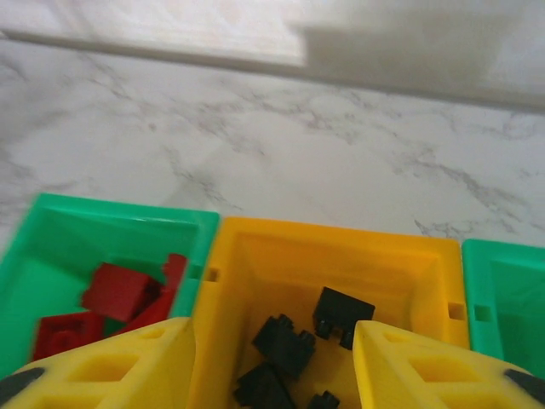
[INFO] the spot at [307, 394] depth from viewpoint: 20 cm
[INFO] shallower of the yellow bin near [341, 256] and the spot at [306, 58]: the yellow bin near [341, 256]
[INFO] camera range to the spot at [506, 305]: 20 cm
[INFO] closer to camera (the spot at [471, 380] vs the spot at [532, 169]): the spot at [471, 380]
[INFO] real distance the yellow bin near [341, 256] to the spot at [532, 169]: 19 cm
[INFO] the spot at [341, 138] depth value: 30 cm
